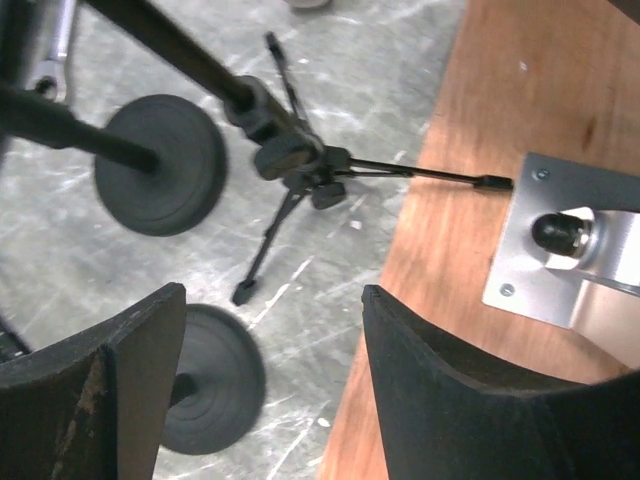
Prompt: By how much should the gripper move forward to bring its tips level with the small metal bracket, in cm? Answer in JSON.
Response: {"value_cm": 11.5}

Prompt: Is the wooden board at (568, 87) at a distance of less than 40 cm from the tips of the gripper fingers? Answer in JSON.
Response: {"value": true}

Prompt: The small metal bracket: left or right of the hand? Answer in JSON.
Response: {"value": "right"}

